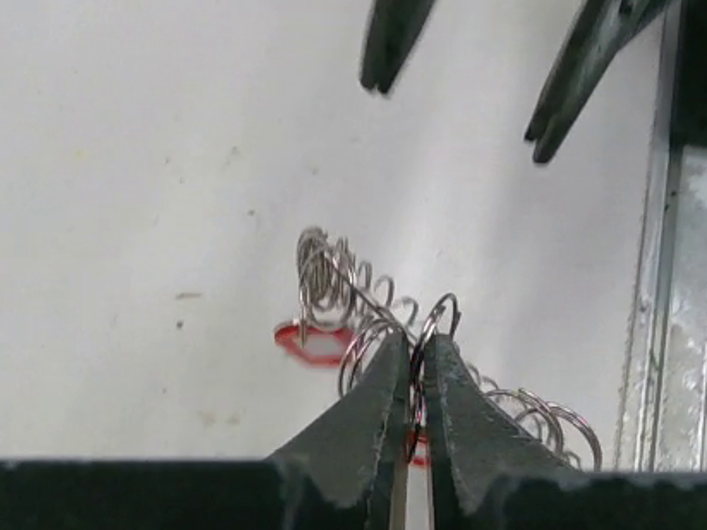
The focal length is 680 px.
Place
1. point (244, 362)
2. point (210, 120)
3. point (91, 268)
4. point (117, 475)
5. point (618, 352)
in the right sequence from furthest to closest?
point (210, 120) > point (91, 268) > point (244, 362) > point (618, 352) > point (117, 475)

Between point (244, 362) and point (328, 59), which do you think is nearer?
point (244, 362)

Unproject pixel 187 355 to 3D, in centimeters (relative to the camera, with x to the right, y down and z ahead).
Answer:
(-8.5, 4.7, 36.1)

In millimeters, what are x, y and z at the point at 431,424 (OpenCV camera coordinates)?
(11, 22, 94)

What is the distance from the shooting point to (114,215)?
0.396 m

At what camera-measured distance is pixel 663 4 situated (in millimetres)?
123

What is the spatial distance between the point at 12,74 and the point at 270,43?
0.162 m

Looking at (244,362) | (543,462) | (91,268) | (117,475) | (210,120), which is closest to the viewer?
(117,475)

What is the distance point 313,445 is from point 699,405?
298 mm

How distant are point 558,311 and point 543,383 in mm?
39

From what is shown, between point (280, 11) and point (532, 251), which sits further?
point (280, 11)

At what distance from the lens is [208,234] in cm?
38.4

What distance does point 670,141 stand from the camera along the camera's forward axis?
371 mm

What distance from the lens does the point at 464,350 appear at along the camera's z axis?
342mm

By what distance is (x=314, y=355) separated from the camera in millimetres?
351

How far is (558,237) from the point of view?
0.357m

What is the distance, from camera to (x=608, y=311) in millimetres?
339

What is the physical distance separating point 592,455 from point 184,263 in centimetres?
23.7

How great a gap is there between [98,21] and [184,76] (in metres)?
0.076

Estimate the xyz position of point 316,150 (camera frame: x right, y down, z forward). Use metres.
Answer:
(-0.021, -0.067, 0.395)

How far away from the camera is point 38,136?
422 mm

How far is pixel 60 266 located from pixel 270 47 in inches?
7.03

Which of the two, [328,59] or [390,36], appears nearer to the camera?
[390,36]
